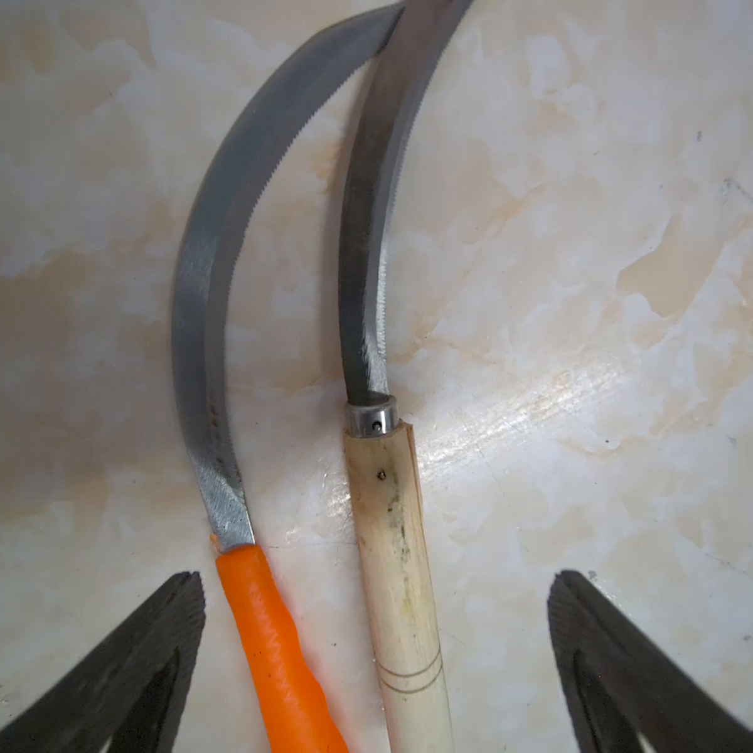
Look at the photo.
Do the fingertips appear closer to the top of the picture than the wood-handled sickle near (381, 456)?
no
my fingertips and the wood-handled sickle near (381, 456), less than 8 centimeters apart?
yes
